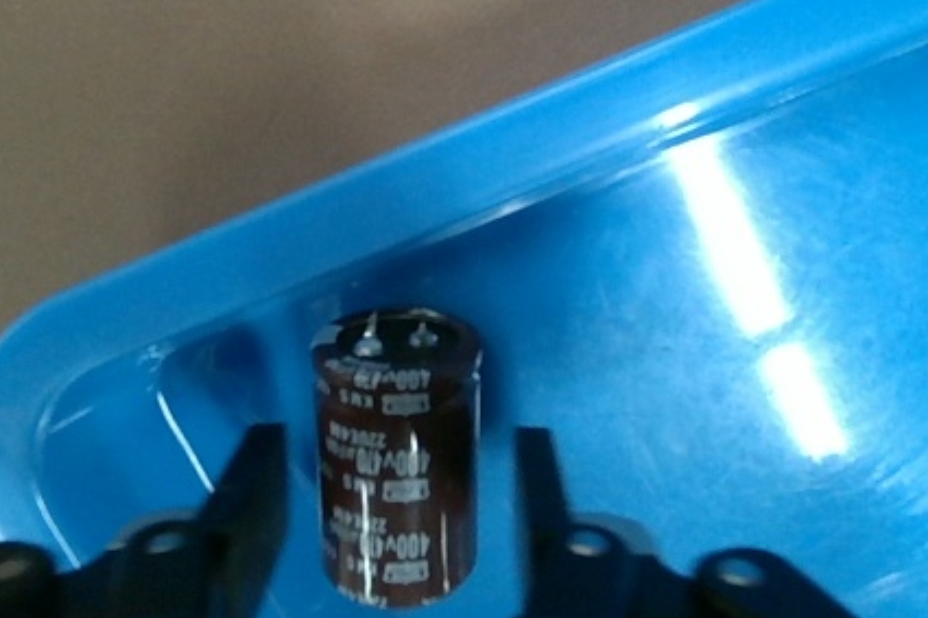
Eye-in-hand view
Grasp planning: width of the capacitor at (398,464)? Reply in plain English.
The true width of the capacitor at (398,464) is 2.6 centimetres.
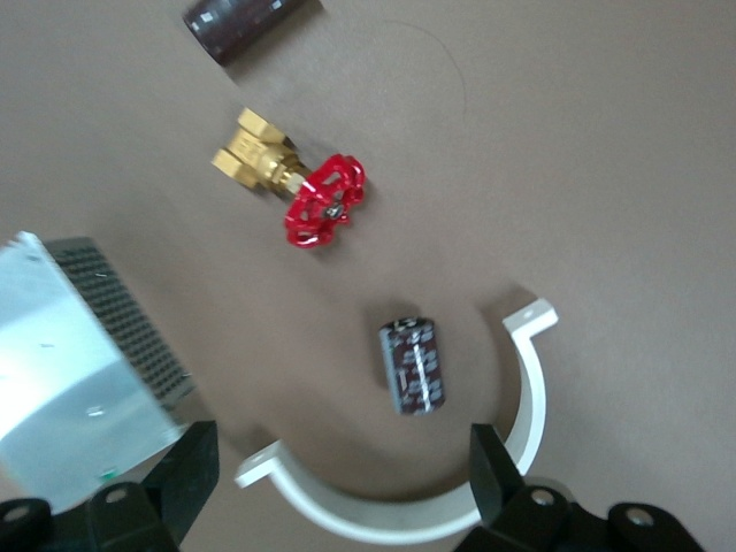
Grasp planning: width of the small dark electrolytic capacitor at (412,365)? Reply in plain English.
The true width of the small dark electrolytic capacitor at (412,365) is 3.0 centimetres.
